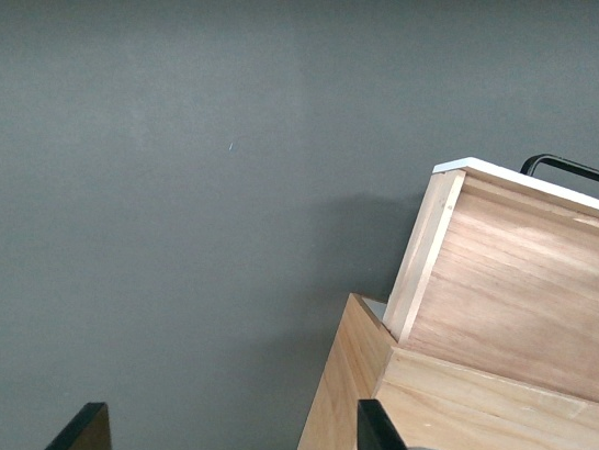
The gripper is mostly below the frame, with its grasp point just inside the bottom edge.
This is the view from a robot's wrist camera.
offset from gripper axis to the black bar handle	29.9cm to the right, 14.8cm up
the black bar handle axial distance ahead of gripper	27.3cm
